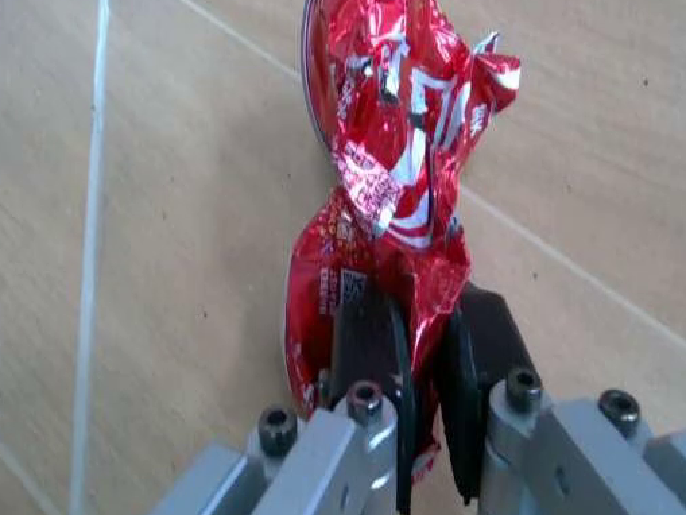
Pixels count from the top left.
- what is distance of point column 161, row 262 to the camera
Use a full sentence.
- Point column 161, row 262 has a depth from the camera of 16.5 centimeters.
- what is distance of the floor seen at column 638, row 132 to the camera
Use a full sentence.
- The floor seen at column 638, row 132 has a depth from the camera of 17.0 centimeters.
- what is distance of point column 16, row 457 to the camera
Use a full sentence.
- Point column 16, row 457 has a depth from the camera of 14.2 centimeters.
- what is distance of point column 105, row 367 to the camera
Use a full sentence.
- Point column 105, row 367 has a depth from the camera of 15.1 centimeters.
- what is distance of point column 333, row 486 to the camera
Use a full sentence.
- Point column 333, row 486 has a depth from the camera of 6.9 centimeters.
